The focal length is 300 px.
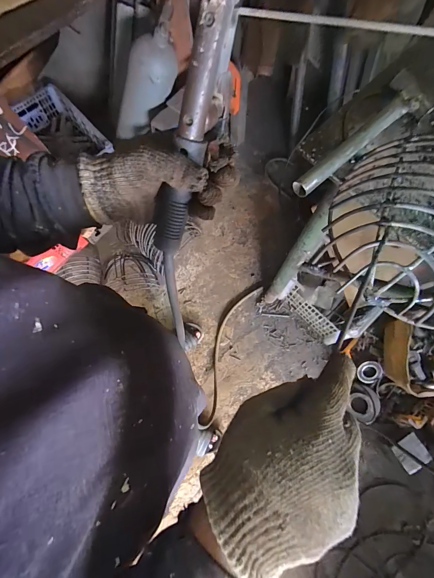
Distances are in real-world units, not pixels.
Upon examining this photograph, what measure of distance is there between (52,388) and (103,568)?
0.432 feet

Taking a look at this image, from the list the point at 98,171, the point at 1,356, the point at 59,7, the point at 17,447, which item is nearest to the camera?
the point at 17,447

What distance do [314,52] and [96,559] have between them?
181.4cm

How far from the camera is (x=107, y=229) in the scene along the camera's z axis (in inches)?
52.88

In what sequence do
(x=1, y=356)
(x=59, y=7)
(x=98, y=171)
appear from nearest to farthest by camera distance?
1. (x=1, y=356)
2. (x=98, y=171)
3. (x=59, y=7)

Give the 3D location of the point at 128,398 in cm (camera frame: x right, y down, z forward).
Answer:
(-7.0, 8.7, 23.7)

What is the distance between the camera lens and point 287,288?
44.26 inches

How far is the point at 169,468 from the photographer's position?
0.271 m

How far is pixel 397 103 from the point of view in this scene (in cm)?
42.3

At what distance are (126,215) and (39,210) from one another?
84 mm

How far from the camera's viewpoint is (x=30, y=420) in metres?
0.169

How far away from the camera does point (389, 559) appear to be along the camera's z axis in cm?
101.6

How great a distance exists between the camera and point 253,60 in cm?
106.1

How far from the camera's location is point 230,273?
1.331 metres

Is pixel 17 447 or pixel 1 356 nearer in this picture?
pixel 17 447

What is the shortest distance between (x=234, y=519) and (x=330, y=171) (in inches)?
15.12

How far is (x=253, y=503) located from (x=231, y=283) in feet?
3.765

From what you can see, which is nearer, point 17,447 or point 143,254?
point 17,447

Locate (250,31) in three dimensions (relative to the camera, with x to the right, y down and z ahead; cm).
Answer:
(10.5, -80.1, 93.7)

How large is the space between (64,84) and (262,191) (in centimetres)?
119.8

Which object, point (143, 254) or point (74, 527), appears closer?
point (74, 527)

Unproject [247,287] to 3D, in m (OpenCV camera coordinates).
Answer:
(0.134, -0.008, 1.311)

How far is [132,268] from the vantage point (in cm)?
132.5
